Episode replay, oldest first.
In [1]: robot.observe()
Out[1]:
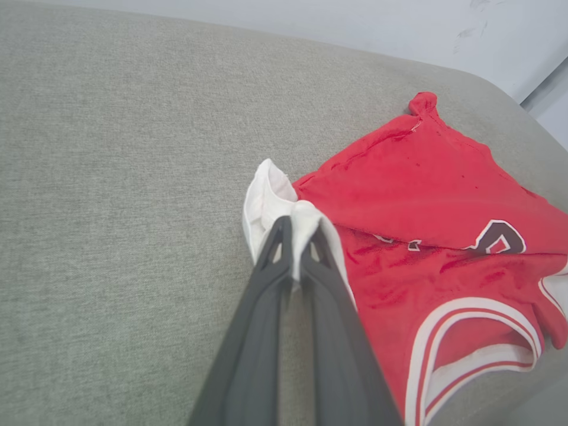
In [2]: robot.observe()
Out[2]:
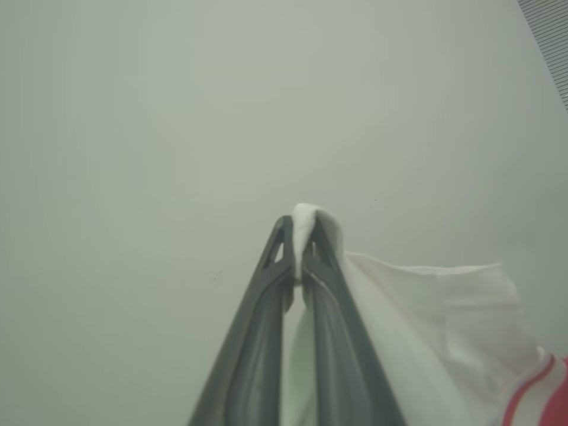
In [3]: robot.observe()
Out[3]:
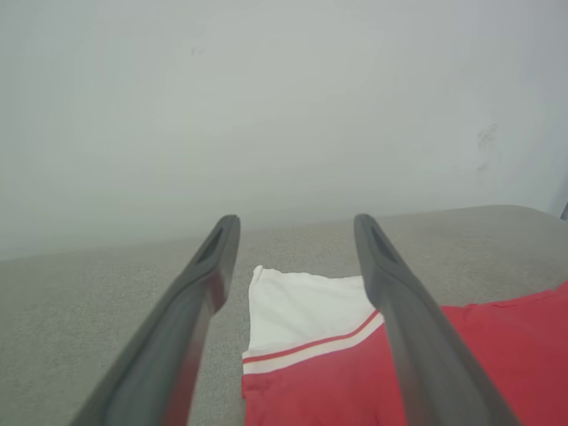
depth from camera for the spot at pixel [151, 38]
around 18.2 inches
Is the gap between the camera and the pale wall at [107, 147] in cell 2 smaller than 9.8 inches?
nope
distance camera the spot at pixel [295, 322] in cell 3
around 11.4 inches
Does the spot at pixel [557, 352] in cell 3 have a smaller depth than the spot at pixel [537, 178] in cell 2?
yep
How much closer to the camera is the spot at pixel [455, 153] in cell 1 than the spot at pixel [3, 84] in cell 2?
9.0 inches
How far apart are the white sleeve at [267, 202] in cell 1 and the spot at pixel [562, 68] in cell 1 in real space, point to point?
around 54.0 inches
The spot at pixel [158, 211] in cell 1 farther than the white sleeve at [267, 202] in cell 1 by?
around 2.2 inches
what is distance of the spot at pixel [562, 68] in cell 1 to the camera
around 36.1 inches
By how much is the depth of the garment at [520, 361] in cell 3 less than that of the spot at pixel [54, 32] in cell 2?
12.5 inches
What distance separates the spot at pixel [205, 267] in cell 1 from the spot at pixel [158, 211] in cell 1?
around 2.0 inches
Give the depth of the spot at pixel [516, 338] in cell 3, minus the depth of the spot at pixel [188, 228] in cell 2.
-11.1 inches
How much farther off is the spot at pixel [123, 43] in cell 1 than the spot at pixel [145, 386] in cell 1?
around 5.8 inches
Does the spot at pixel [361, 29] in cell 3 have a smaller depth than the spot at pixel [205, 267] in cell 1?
nope
